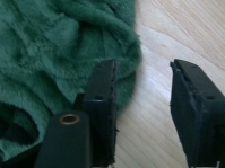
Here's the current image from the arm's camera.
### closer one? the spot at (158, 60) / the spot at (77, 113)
The nearer one is the spot at (77, 113).

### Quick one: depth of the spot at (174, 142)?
Roughly 143 millimeters.

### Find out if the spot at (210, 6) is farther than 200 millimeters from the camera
nope

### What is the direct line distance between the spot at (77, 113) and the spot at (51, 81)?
Best guess: 74 millimeters.

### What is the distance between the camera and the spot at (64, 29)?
About 157 millimeters from the camera.

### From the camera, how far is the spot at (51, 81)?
About 143 millimeters.

